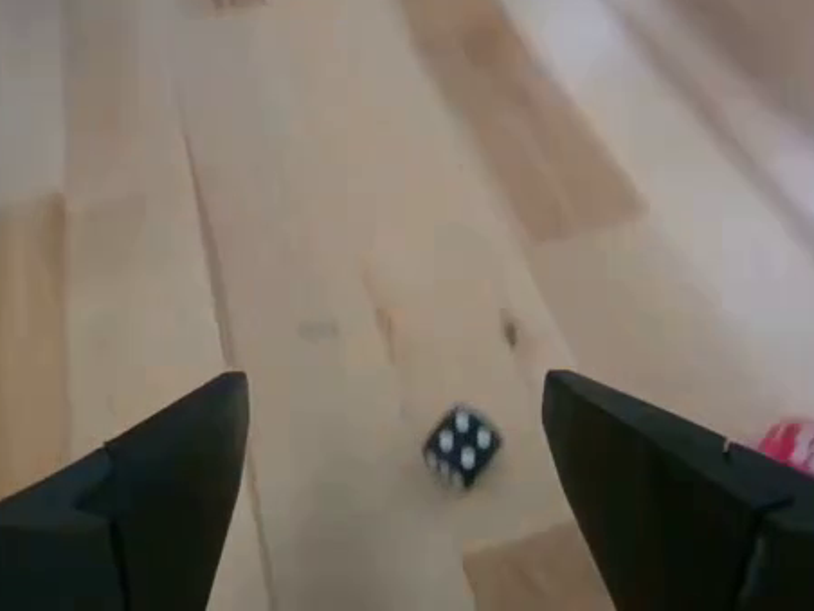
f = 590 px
I'm aiming for the tiny black die: left or right from here?
[1] left
[2] right
Answer: 2
How far forward must the end effector still travel before its fingertips draw level with the tiny black die?
[1] 2 in
[2] 3 in
[3] 1 in
[4] 5 in
Answer: 3
How far is the tiny black die displaced vertically from the end effector's aim, in the end effector frame?
[1] 1 in down
[2] 1 in up
Answer: 1
